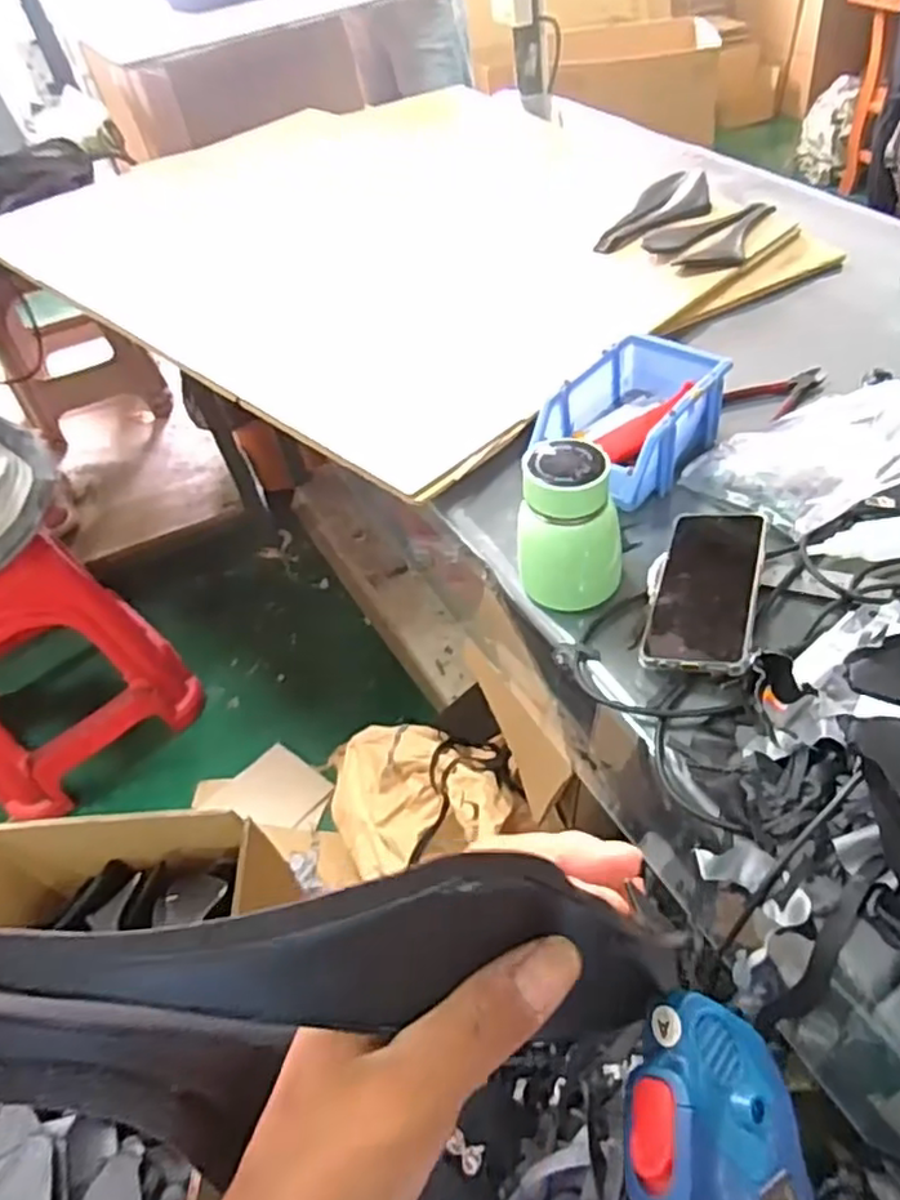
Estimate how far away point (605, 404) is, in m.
0.673
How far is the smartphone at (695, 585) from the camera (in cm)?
58.7
